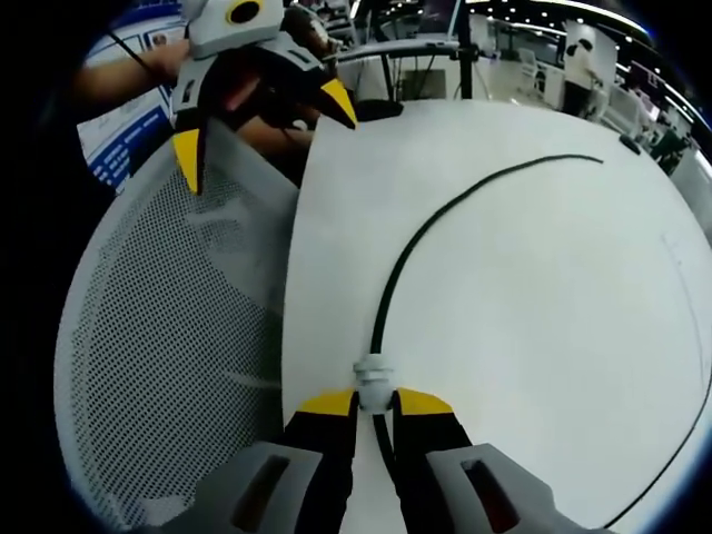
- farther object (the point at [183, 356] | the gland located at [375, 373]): point at [183, 356]
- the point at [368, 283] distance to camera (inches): 7.6
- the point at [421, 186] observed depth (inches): 9.7
